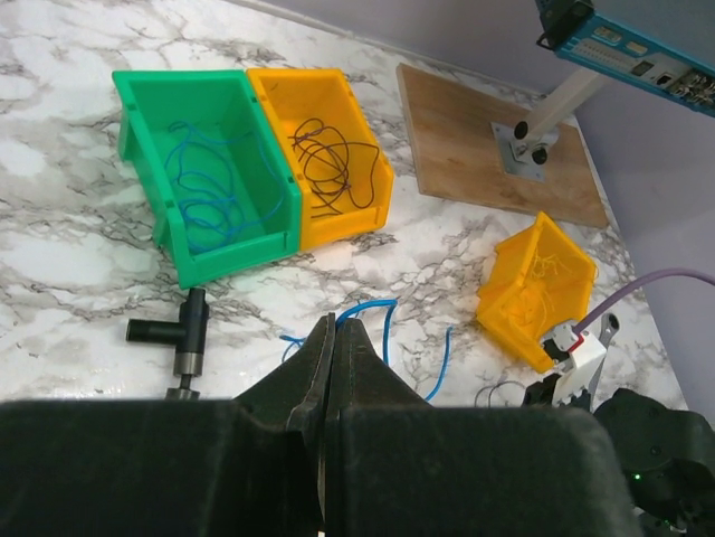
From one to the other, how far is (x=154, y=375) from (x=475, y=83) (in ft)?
2.30

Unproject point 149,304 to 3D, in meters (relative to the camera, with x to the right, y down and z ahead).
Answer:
(-0.187, 0.027, 0.384)

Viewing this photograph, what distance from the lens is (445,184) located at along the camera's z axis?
0.62 metres

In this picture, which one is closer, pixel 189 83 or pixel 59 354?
pixel 59 354

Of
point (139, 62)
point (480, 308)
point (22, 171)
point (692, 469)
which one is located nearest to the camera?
point (692, 469)

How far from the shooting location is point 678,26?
0.40m

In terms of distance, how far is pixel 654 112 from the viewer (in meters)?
0.82

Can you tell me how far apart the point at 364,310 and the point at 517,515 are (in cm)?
46.7

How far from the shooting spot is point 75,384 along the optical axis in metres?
0.34

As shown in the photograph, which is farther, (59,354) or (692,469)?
(59,354)

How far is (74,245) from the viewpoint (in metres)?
0.37

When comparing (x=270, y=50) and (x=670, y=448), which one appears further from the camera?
(x=270, y=50)

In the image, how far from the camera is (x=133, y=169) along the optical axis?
0.42m

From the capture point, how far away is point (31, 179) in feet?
1.22

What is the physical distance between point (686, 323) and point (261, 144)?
2.647 ft

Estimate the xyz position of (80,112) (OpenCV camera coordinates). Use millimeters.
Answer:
(-266, -153, 411)

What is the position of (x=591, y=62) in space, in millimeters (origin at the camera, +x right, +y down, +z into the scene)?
(205, -187, 384)

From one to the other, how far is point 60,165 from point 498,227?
21.86 inches

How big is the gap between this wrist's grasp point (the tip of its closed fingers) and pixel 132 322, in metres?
0.28

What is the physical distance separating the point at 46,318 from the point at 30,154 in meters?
0.15

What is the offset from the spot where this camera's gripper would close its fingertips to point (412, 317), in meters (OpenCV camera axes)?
(0.069, 0.033, 0.377)

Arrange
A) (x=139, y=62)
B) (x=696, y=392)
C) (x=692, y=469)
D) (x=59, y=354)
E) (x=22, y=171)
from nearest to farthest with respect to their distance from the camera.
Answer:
(x=692, y=469) → (x=59, y=354) → (x=22, y=171) → (x=139, y=62) → (x=696, y=392)

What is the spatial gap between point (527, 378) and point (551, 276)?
159 millimetres

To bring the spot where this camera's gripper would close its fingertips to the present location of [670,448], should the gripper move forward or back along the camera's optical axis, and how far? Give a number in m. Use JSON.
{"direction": "forward", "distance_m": 0.145}

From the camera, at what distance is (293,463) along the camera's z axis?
0.05 metres

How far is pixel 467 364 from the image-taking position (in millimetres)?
543

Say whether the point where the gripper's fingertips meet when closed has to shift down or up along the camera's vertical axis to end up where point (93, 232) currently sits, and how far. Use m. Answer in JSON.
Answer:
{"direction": "up", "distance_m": 0.055}
